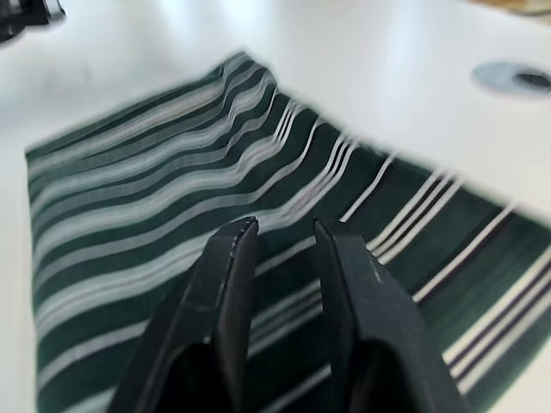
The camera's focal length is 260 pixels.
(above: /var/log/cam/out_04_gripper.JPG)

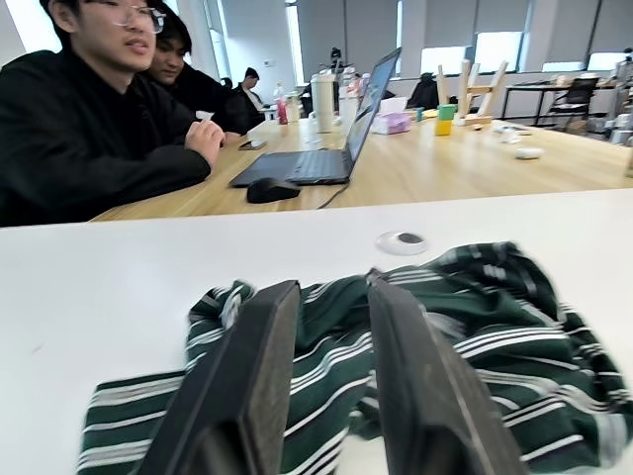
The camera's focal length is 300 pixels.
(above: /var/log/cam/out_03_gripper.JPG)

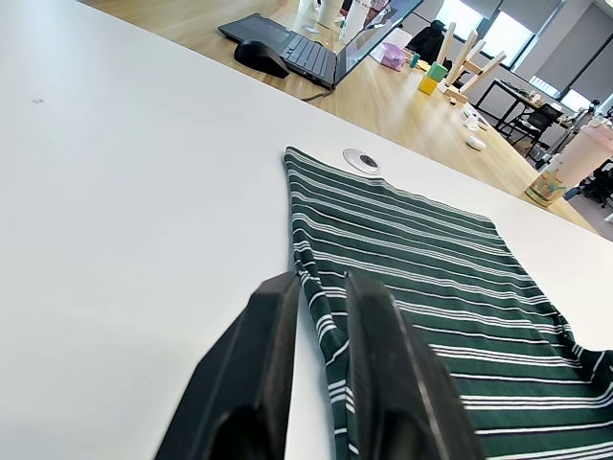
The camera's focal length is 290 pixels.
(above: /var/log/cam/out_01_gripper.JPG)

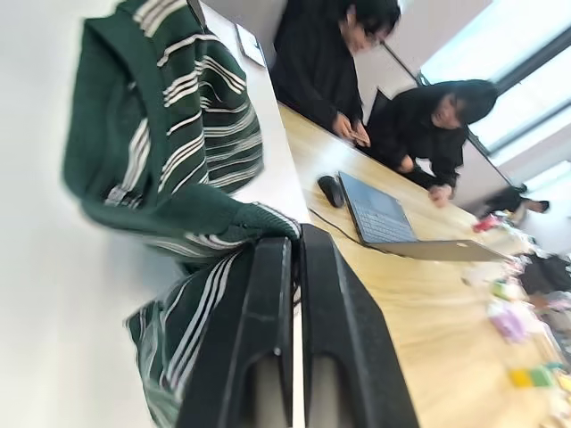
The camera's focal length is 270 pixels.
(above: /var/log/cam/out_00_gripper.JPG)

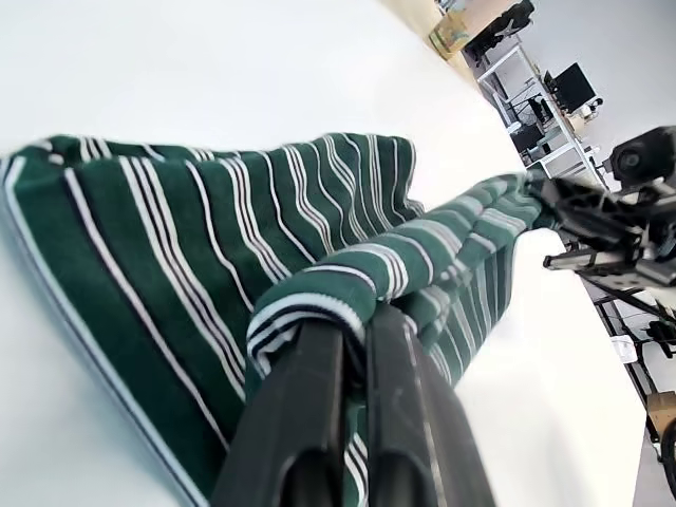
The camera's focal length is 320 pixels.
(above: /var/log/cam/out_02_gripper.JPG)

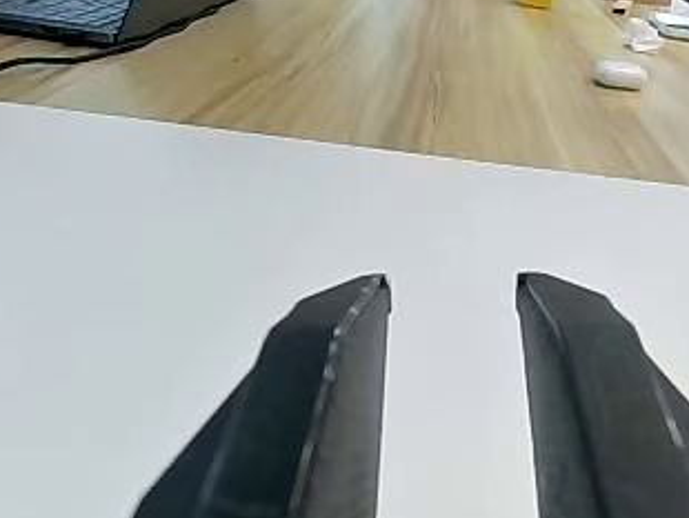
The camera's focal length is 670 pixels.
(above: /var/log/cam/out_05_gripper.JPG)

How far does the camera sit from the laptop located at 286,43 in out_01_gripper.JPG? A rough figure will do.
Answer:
From the look of it, the laptop located at 286,43 in out_01_gripper.JPG is 648 millimeters from the camera.
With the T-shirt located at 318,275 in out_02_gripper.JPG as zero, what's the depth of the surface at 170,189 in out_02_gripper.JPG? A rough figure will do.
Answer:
Relative to the camera, the surface at 170,189 in out_02_gripper.JPG is deeper than the T-shirt located at 318,275 in out_02_gripper.JPG by 51 millimeters.
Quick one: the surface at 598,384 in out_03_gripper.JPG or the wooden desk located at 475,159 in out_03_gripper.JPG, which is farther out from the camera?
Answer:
Comparing how far the wooden desk located at 475,159 in out_03_gripper.JPG and the surface at 598,384 in out_03_gripper.JPG are from the camera, the farther is the wooden desk located at 475,159 in out_03_gripper.JPG.
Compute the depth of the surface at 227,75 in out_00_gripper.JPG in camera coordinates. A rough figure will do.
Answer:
The distance between the camera and the surface at 227,75 in out_00_gripper.JPG comes out to 186 millimeters.
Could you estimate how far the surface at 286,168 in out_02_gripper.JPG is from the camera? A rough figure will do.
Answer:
The depth of the surface at 286,168 in out_02_gripper.JPG is 189 millimeters.
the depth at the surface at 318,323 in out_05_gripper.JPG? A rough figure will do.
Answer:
The estimated depth of the surface at 318,323 in out_05_gripper.JPG from the camera is 77 millimeters.
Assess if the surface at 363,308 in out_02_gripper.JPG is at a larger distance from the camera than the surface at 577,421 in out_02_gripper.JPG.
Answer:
No.
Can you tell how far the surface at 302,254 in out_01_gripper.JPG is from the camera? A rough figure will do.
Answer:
The surface at 302,254 in out_01_gripper.JPG appears at a camera distance of 230 millimeters.
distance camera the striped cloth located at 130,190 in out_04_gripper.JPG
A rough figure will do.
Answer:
From the look of it, the striped cloth located at 130,190 in out_04_gripper.JPG is 151 millimeters from the camera.
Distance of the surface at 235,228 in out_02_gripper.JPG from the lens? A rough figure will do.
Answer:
Along the camera's viewing axis, the surface at 235,228 in out_02_gripper.JPG is 153 millimeters out.
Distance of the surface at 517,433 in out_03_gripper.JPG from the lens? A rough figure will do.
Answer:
The surface at 517,433 in out_03_gripper.JPG appears at a camera distance of 136 millimeters.
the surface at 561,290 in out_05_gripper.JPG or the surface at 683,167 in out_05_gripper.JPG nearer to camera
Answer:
When the surface at 561,290 in out_05_gripper.JPG and the surface at 683,167 in out_05_gripper.JPG are compared by distance to the camera, the closer is the surface at 561,290 in out_05_gripper.JPG.
